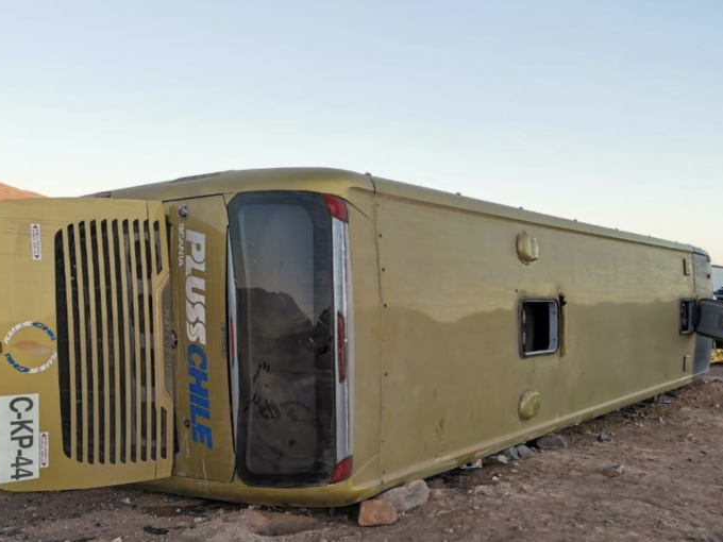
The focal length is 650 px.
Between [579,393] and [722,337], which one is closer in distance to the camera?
[579,393]

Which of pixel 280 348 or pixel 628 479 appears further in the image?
pixel 628 479

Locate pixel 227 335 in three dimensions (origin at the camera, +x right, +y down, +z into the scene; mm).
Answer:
(-771, 369, 3729)

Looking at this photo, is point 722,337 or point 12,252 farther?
point 722,337

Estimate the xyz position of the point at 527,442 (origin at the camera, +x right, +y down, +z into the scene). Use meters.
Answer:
(1.58, 1.63, 6.17)

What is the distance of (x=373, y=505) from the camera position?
3898 mm

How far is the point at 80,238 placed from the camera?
3.60 m

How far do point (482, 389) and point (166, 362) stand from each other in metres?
2.26

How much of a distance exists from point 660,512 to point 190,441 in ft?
10.3

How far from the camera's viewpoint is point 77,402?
11.7ft

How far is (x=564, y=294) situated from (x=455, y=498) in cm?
220

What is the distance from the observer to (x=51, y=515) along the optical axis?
3.98 m

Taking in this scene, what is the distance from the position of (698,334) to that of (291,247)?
7377 millimetres

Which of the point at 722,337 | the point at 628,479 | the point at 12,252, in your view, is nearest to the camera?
the point at 12,252

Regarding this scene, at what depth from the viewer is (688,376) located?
8722mm

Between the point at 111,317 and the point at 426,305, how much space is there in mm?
1929

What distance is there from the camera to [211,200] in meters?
3.82

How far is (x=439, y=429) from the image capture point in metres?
4.37

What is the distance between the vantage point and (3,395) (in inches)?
134

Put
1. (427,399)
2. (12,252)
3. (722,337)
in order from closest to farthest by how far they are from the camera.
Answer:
(12,252) < (427,399) < (722,337)

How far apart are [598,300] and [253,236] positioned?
395 cm

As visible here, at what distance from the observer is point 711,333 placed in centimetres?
876

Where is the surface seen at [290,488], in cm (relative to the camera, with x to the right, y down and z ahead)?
(-40, 124, 371)
